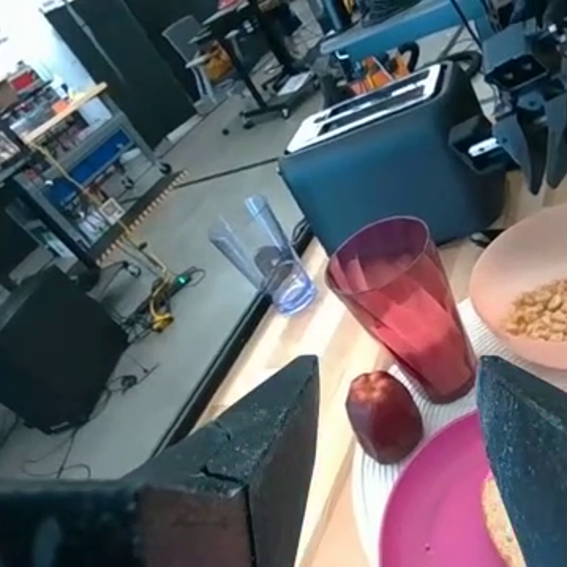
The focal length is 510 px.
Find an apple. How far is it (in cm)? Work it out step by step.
Position in the image: (384, 416)
Edge pixels: (355, 430), (412, 401)
Apparent size = √((412 - 355)² + (430 - 401)²) = 64 px
True size ≈ 5.3 cm
Distance from the camera = focal length × true size / apparent size = 510 × 5.3 / 64 = 42.2 cm
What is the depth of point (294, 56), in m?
4.726
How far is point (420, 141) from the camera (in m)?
0.540
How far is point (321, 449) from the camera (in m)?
0.493
